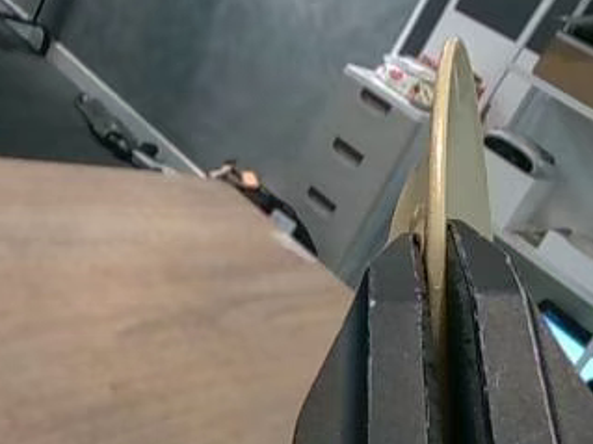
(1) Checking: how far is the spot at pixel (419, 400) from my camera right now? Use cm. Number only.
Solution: 7.5
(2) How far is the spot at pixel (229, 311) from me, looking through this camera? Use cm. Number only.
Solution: 62.2
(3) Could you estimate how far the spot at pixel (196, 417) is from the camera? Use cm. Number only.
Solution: 48.5
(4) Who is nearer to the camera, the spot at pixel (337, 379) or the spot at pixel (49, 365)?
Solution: spot at pixel (337, 379)
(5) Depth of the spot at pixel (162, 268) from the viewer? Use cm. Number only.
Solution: 63.4
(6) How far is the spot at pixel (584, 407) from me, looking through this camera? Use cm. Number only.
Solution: 7.5
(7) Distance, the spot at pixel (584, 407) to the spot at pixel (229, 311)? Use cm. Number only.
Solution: 55.6
